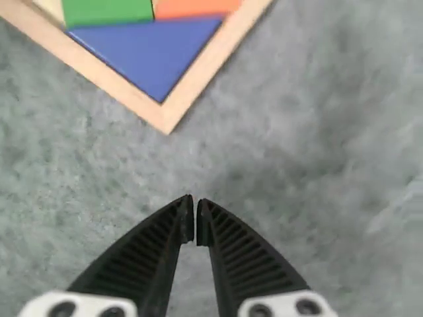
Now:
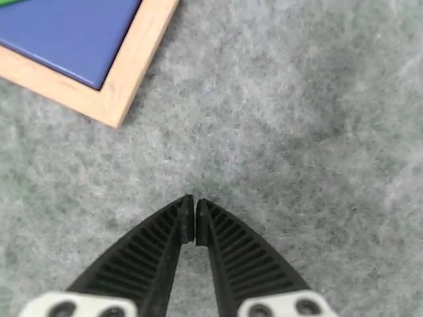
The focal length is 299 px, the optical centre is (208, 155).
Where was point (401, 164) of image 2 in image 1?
[384, 204]
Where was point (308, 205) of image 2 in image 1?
[303, 224]
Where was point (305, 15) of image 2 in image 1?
[332, 71]
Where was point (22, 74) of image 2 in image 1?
[103, 79]
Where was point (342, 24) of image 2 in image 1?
[361, 83]
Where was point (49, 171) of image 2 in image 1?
[104, 157]
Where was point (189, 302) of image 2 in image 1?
[192, 282]
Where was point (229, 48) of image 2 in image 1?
[267, 87]
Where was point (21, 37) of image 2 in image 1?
[107, 49]
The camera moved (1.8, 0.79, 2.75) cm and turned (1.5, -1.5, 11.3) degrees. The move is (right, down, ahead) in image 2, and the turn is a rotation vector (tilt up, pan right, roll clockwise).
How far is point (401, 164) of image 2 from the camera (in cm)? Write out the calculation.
Match in image 1: (384, 204)
Lens distortion: small
Corrected for the turn = (384, 204) rotated by (-1.5, 1.5, -11.3) degrees = (402, 176)
Disparity in y = 176 − 164 = 12 px
Pixels from centre = 176 − 155 = 21 px
Depth = (focal length × move down − pixels from centre × move ahead) ÷ disparity = (299 × 0.79 − 21 × 2.75) ÷ 12 = (236.21 − 57.75) ÷ 12 = 178.46 ÷ 12 = 14.9 cm
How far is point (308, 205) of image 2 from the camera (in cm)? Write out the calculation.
Match in image 1: (303, 224)
Lens distortion: small
Corrected for the turn = (303, 224) rotated by (-1.5, 1.5, -11.3) degrees = (325, 212)
Disparity in x = 325 − 308 = 17 px
Pixels from centre = 325 − 208 = 117 px
Depth = (focal length × move right − pixels from centre × move ahead) ÷ disparity = (299 × 1.8 − 117 × 2.75) ÷ 17 = (538.2 − 321.75) ÷ 17 = 216.45 ÷ 17 = 12.7 cm
